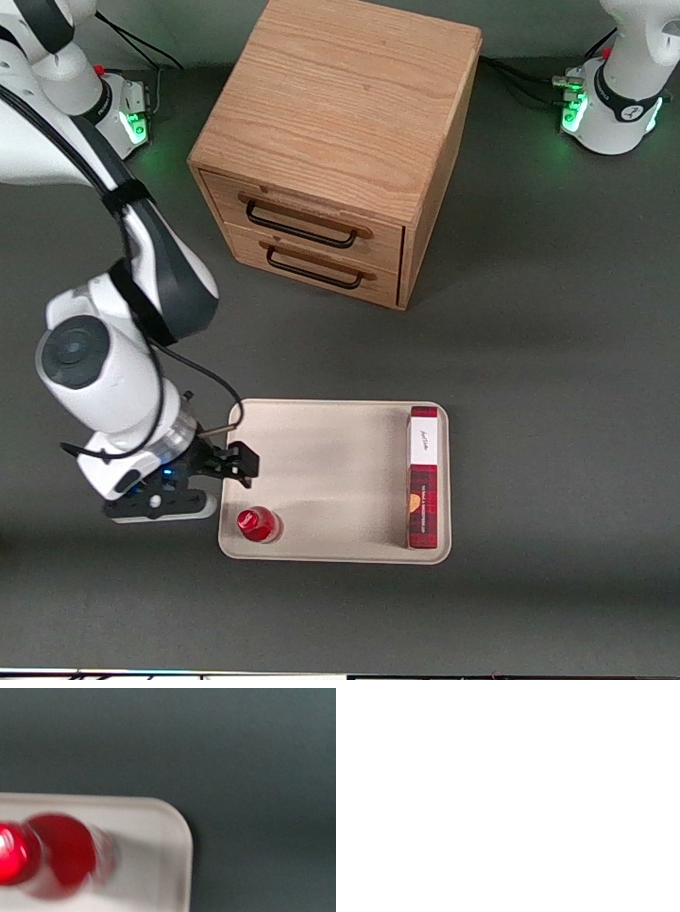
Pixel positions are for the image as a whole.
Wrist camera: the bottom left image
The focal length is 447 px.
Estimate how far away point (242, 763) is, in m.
0.350
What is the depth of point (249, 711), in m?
0.352
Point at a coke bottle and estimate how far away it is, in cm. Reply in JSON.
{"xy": [39, 853], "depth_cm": 19.8}
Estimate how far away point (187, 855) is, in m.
0.348
